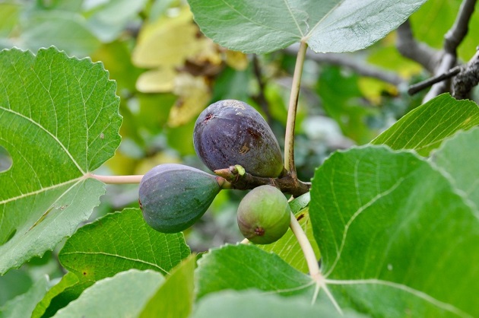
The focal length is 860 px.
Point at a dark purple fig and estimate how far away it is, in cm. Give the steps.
Location: (236, 139)
Edges: (198, 117), (283, 167)
Size in pixels = sqrt((283 - 198)^2 + (167 - 117)^2) = 99 px
Real size ≈ 5.2 cm
Distance from the camera = focal length * real size / size in pixels = 860 * 5.2 / 99 = 45.2 cm
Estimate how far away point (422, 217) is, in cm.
35.8
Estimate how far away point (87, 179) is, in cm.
49.8
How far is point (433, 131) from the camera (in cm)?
47.8
